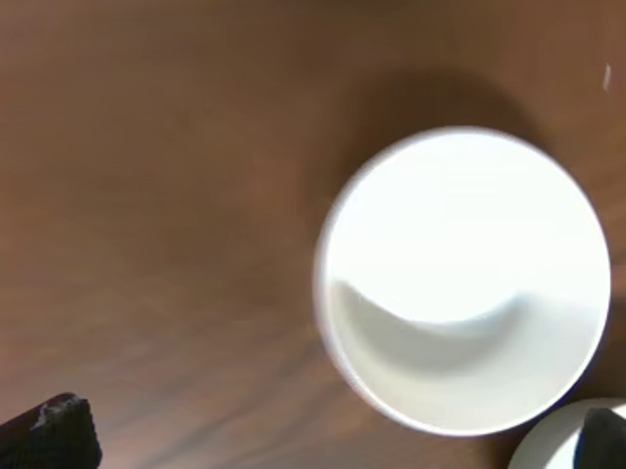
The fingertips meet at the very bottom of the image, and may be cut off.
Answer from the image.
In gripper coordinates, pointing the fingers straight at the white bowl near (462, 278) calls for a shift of 61 mm to the right and 52 mm down.
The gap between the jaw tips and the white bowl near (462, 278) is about 178 mm.
